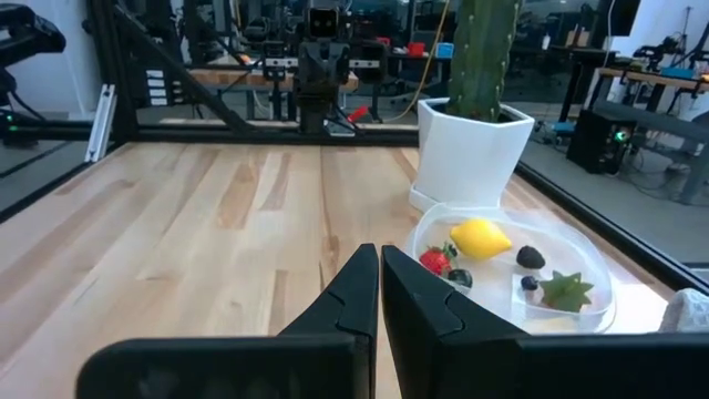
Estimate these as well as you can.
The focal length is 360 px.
Width across the yellow lemon at (479, 237), please.
(1) 0.008 m (2) 0.048 m (3) 0.015 m (4) 0.026 m
(2)
What's the camera depth reading for the produce at (565, 288)?
(1) 0.213 m (2) 0.143 m (3) 0.096 m (4) 0.318 m
(4)
What distance is the yellow lemon at (479, 237) from the camera at?
(1) 0.203 m (2) 0.388 m
(2)
